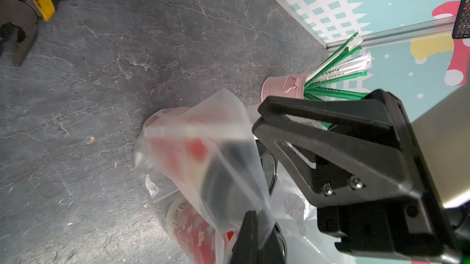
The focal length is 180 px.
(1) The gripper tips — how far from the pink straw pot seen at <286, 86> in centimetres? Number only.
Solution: 32.2
